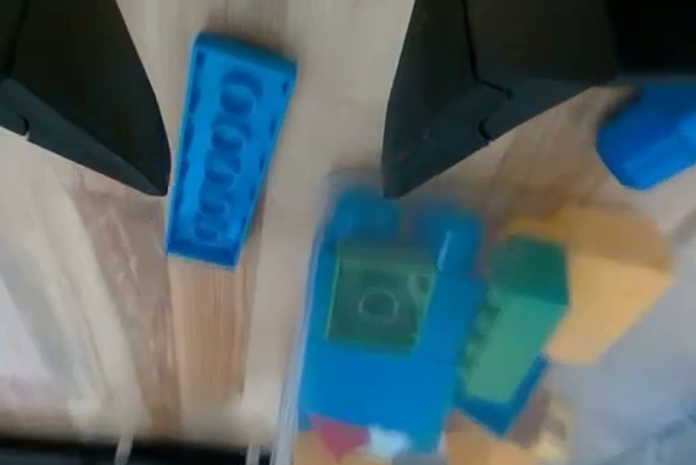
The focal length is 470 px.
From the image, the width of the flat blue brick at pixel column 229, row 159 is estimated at 3cm.
